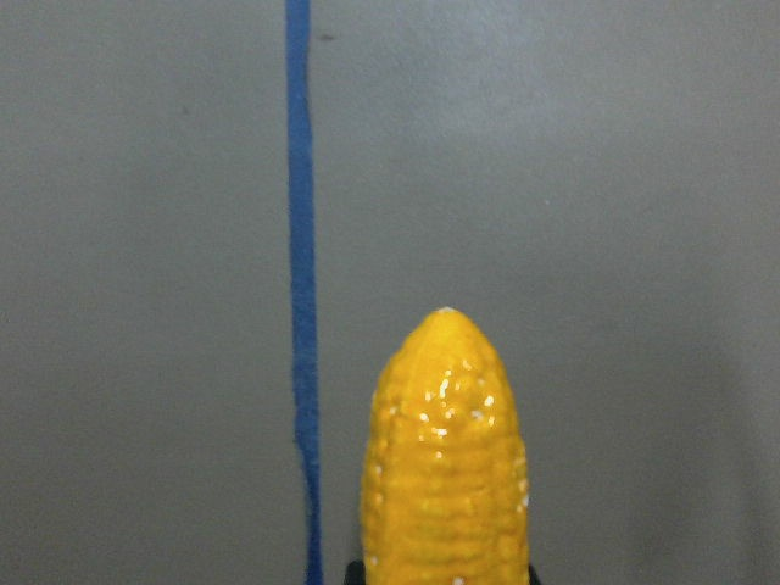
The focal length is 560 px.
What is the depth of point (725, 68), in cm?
22.1
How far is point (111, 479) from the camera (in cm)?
22.1
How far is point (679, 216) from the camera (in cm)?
21.8
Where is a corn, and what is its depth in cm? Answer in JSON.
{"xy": [445, 484], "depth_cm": 14.2}
